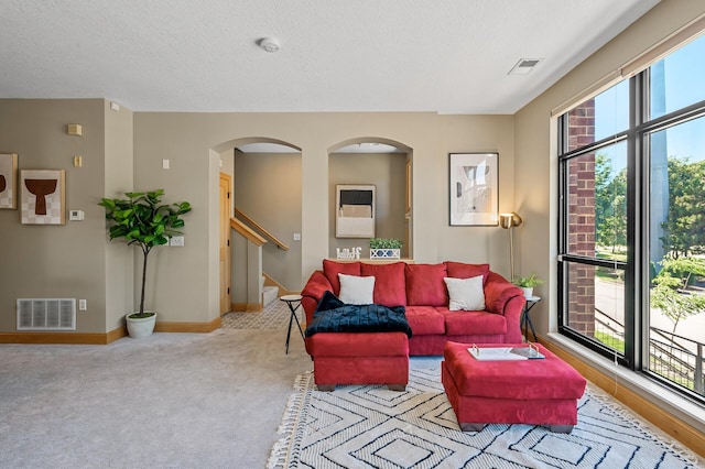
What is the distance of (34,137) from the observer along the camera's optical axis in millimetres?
4070

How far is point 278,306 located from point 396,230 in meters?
2.59

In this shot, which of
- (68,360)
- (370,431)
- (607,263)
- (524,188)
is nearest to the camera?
(370,431)

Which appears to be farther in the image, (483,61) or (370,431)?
(483,61)

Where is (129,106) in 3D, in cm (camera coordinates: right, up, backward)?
(-267, 154, -432)

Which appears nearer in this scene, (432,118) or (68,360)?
(68,360)

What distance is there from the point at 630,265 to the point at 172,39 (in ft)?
12.7

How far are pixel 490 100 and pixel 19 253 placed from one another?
5.64 meters

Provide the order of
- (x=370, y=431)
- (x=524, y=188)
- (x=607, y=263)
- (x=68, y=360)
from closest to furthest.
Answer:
(x=370, y=431) < (x=607, y=263) < (x=68, y=360) < (x=524, y=188)

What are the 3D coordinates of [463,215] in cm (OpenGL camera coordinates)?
(142, 25, -462)

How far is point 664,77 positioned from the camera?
2.45 meters

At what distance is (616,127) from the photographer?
289cm

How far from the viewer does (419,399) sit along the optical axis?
2.69 metres

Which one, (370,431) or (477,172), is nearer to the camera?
(370,431)

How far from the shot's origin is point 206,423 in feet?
7.80

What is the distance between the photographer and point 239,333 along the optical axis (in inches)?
176

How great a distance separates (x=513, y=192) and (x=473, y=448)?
11.0 feet

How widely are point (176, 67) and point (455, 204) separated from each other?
3.40m

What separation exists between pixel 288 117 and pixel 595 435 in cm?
423

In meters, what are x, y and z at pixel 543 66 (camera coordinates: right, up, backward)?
(1.74, 1.53, -3.29)

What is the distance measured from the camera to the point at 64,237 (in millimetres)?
4105

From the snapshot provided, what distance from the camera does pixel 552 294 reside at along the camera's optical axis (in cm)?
375

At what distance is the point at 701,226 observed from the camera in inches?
85.6
